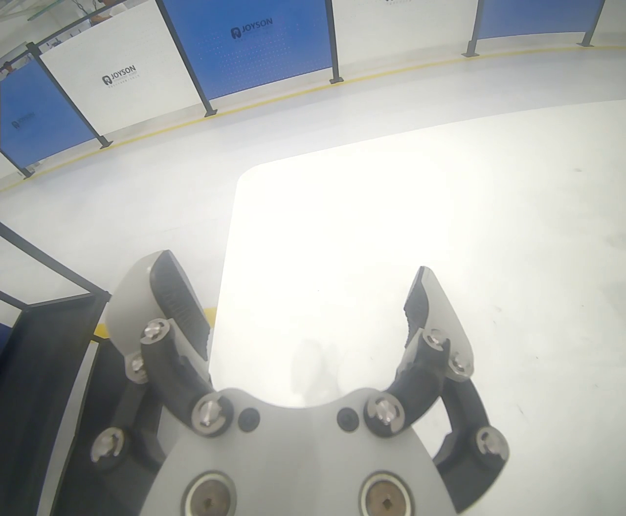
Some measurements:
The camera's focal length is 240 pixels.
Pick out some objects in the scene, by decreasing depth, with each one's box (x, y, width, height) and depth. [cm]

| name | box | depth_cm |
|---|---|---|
| white partition panel | [42, 0, 159, 134] | 230.8 |
| white partition panel | [333, 0, 144, 73] | 226.0 |
| blue partition panel | [163, 0, 169, 99] | 225.1 |

